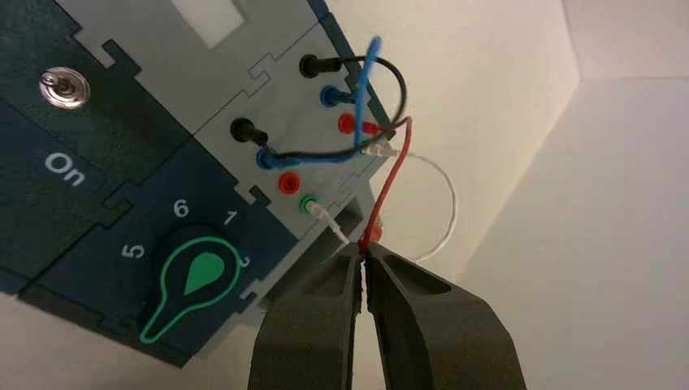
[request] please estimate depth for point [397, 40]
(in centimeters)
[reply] Roughly 33.9 cm.
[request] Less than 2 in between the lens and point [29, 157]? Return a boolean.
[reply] False
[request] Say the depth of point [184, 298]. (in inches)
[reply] 7.1 in.
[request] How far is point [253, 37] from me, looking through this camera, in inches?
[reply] Estimated at 7.3 in.
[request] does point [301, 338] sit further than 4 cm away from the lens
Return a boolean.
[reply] True
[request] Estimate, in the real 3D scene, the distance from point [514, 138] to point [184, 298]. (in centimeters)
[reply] Approximately 50.2 cm.
